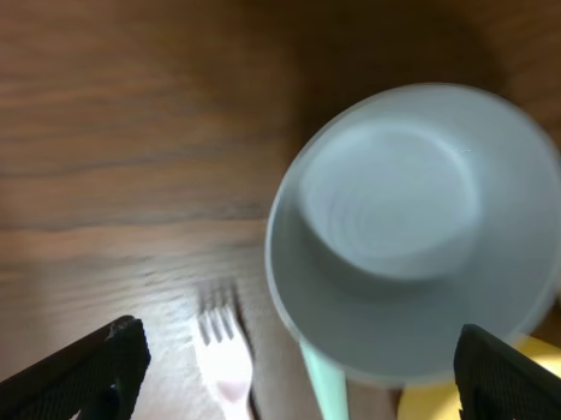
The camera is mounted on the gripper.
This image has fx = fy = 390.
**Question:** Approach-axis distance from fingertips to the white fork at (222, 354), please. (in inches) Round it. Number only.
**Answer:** 3

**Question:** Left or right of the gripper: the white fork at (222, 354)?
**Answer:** left

